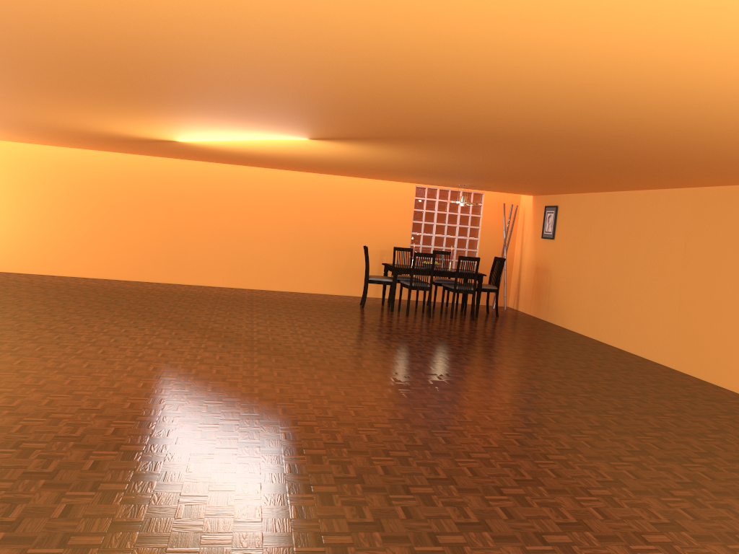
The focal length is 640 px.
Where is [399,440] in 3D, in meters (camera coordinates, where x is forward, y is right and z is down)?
(3.36, 0.16, 0.86)

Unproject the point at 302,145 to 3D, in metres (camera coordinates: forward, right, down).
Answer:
(5.42, -0.57, -1.12)

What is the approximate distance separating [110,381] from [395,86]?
8.38 ft

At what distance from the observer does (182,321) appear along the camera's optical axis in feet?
20.3

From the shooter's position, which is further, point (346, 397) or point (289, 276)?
point (289, 276)

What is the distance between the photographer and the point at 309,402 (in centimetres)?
389

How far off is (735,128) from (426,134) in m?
1.76

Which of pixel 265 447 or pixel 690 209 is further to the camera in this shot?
pixel 690 209

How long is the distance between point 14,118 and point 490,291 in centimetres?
582

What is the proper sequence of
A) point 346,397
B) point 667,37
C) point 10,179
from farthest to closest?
point 10,179
point 346,397
point 667,37

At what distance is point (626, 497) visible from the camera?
2.88 metres

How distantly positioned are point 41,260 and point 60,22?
7.33m

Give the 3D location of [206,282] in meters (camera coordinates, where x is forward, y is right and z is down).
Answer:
(9.11, -2.32, 0.08)

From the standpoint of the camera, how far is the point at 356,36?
2.05 meters

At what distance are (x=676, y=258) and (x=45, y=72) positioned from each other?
5494 millimetres

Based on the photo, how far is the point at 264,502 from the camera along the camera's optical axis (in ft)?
8.21

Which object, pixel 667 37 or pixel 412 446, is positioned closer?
pixel 667 37

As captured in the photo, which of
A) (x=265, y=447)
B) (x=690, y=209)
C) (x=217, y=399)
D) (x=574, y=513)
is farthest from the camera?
(x=690, y=209)

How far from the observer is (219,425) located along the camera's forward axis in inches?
131

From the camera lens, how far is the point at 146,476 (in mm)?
2640

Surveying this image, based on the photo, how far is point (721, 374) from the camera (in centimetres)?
545

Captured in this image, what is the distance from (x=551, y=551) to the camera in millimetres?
2320

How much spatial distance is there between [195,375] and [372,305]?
4541mm
